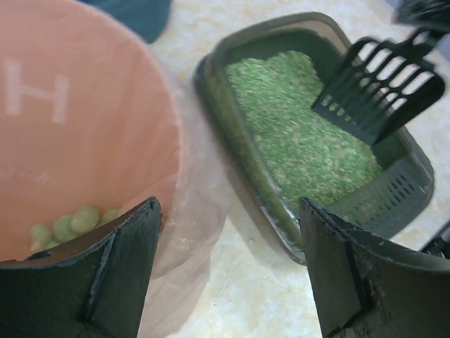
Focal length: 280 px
Should the end effector go left or right so it's aligned with the black slotted scoop @ (375, 91)?

Right, judging by the image.

How far does the hand have to reach forward to get level with the blue-grey cloth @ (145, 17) (m)? A rough figure will do.

0.40 m more.

Sideways move to line up with the blue-grey cloth, please. I need it in m. A rough figure will do.

Something like 0.14 m to the left.

How big is the sideways gap from the hand to the litter box @ (382, 207), and which way (m)? A rough figure will do.

About 0.20 m to the right, I think.

If we only count the gripper's forward direction, how far is the litter box @ (382, 207) from the fingertips (m)? A rough figure will do.

About 0.11 m.

